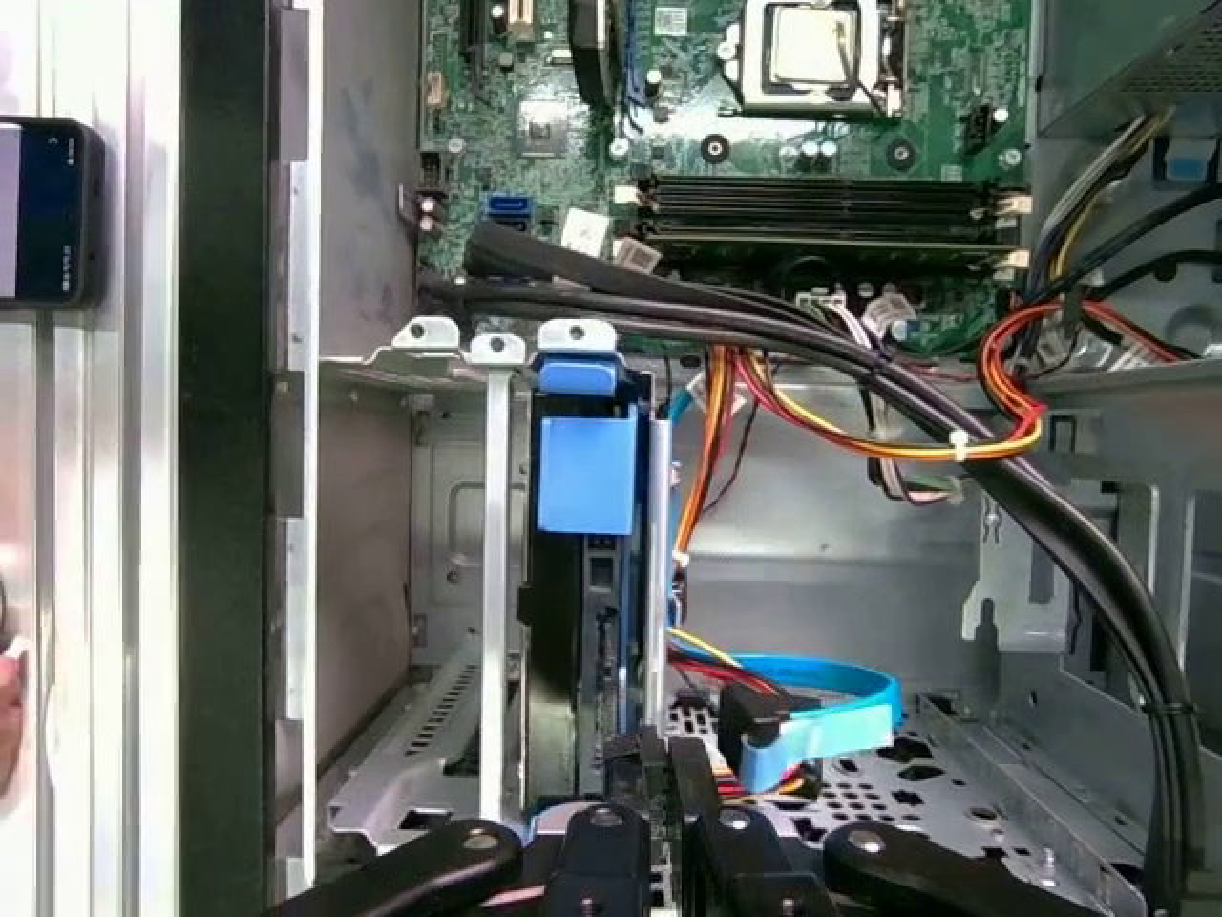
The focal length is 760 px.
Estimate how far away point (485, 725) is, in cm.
17.9
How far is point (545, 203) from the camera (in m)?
0.308
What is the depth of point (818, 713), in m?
0.159
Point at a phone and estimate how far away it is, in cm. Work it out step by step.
Location: (52, 157)
Opposite edges: (52, 119), (52, 308)
Size in the image = 308 - 119 = 189 px
Real size ≈ 7.9 cm
Depth = focal length × real size / size in the image = 760 × 7.9 / 189 = 31.8 cm
